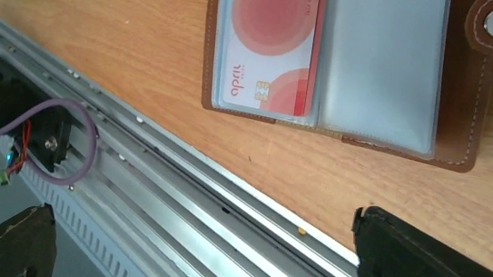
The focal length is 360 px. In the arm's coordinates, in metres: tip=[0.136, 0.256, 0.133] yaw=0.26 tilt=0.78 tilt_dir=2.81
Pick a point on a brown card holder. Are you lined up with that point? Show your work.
Brown card holder: pixel (469, 49)
Going straight down, the gripper lands at: (353, 154)
Error right in the image ≈ 0.050 m
Error up in the image ≈ 0.053 m
Image right, in the arm's axes = (cos(yaw), sin(yaw)) = (cos(0.26), sin(0.26)) = (0.966, 0.257)
Image up, in the arm's axes = (-sin(yaw), cos(yaw)) = (-0.257, 0.966)
Move = error right * image right + error up * image up = 0.050 * (0.966, 0.257) + 0.053 * (-0.257, 0.966) = (0.035, 0.064) m
New position = tip + move = (0.136, 0.256) + (0.035, 0.064) = (0.171, 0.320) m
Length of the move = sqrt(0.035^2 + 0.064^2) = 0.073 m
Lined up (within 0.02 m)? 0.073 >= 0.02, so no
